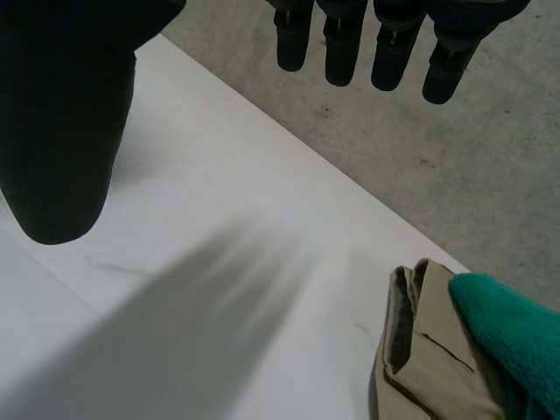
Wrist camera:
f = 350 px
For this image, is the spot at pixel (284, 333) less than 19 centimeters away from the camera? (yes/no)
no
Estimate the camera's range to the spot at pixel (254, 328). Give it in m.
about 0.277 meters
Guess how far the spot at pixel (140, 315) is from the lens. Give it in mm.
about 234 millimeters
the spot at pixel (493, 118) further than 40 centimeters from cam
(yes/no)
yes
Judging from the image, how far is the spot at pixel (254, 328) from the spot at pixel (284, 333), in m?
about 0.029 meters
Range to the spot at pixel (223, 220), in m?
about 0.345 meters
